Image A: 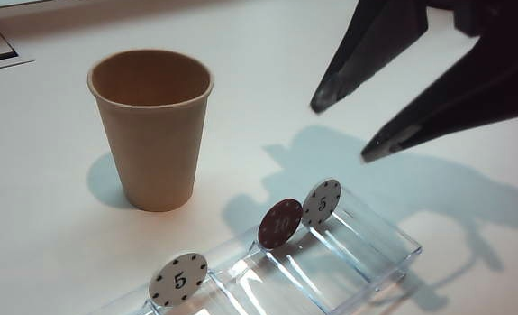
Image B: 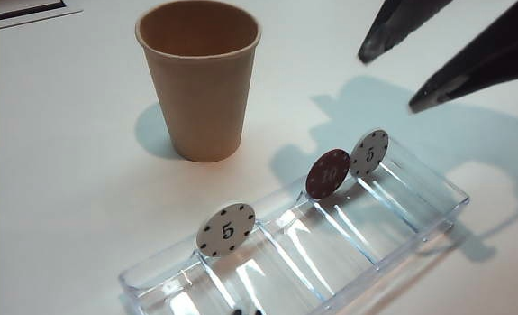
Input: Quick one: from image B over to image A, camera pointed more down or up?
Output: up
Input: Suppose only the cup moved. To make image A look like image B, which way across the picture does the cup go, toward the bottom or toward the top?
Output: toward the top
